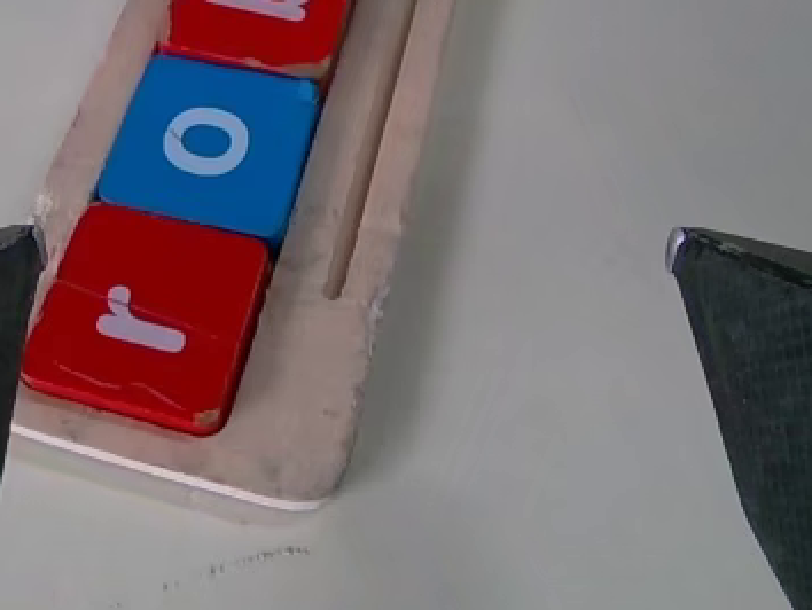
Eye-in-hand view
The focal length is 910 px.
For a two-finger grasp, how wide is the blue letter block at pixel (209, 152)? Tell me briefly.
Looks like 1.2 inches.
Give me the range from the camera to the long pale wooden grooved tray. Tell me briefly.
The long pale wooden grooved tray sits about 5.2 inches away.
